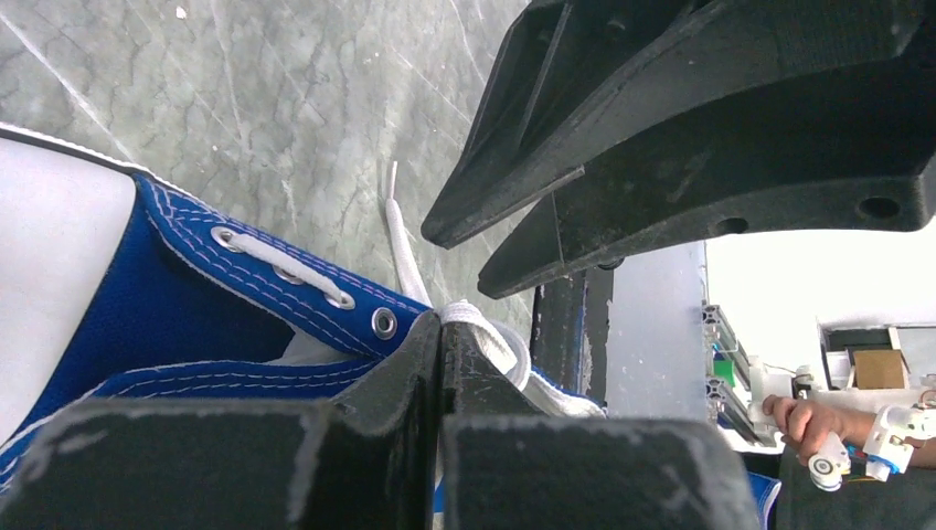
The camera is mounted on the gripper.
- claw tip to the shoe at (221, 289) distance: 0.06 m
